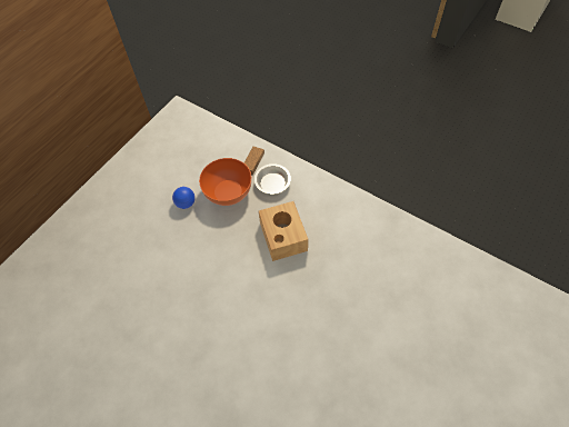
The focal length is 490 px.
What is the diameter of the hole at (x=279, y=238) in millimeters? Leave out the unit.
17
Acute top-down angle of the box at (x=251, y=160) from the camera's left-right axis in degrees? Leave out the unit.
68
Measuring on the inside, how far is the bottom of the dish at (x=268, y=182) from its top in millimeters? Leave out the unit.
14
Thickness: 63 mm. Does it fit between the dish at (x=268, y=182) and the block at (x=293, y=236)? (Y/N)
N
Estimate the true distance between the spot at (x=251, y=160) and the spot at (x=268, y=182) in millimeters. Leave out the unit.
54
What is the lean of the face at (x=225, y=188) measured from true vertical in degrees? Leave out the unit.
90
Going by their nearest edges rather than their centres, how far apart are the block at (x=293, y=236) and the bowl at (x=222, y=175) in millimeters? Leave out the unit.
42
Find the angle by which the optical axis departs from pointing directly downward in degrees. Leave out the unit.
31
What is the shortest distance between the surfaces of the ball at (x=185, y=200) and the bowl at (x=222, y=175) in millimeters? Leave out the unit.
16
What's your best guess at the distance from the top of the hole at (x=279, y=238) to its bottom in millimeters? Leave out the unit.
12
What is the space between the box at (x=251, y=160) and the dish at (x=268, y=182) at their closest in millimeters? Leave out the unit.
9
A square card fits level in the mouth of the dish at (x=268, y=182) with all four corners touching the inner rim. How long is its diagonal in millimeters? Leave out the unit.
58
